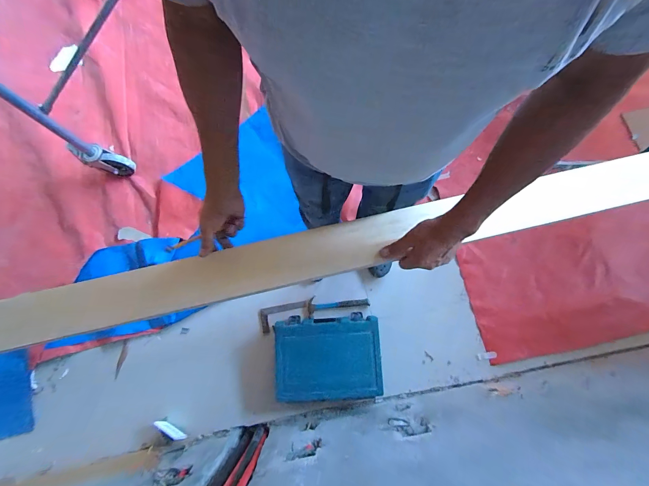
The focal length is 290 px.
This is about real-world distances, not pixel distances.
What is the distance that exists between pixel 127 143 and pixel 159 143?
0.492ft

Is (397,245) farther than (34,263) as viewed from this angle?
No

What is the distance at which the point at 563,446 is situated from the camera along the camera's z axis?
2.335 ft

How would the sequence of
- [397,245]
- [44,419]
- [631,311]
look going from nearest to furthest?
[397,245]
[44,419]
[631,311]

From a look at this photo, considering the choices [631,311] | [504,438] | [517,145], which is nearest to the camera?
[517,145]

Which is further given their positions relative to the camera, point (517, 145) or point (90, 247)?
point (90, 247)

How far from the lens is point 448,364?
3.977ft

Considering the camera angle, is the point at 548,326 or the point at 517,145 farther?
the point at 548,326

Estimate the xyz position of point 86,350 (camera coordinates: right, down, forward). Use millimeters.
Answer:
(-1009, 455, 1240)

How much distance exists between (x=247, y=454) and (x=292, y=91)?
1132 mm

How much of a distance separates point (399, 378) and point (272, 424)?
536 millimetres

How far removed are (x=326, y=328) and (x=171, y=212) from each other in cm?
89.0

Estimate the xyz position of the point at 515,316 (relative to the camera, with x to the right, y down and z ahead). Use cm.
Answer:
(83.8, 32.1, 127.9)

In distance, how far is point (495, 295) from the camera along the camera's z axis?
132.3 centimetres

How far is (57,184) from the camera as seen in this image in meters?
1.452

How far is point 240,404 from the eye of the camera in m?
1.203

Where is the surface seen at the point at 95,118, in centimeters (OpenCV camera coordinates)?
(-116.1, -63.1, 147.8)

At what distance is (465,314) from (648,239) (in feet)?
3.265

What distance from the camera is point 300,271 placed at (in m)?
0.551

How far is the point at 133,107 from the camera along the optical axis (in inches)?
59.02

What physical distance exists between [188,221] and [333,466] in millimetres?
1152

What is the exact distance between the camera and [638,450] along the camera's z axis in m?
0.621

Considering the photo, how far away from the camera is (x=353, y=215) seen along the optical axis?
50.30 inches
